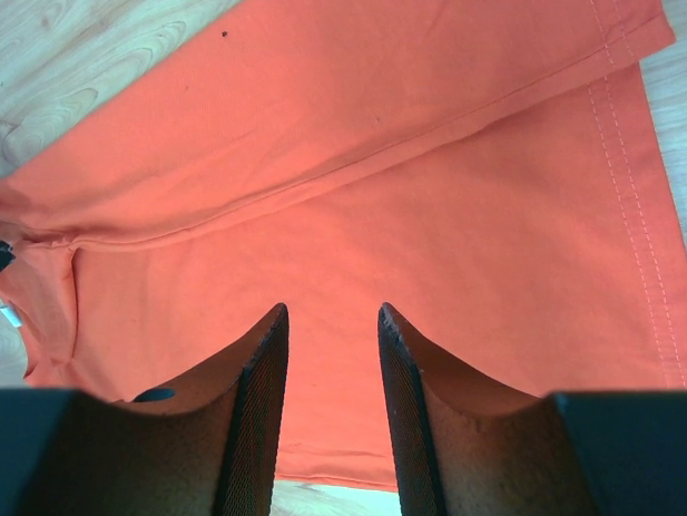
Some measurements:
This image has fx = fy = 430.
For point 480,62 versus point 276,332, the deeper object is point 480,62.
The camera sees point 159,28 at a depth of 244 millimetres.
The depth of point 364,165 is 224 millimetres.
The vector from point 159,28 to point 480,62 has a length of 182 millimetres.
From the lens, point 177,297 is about 339 millimetres away.
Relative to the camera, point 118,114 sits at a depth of 284 millimetres.
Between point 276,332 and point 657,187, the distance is 164 millimetres.
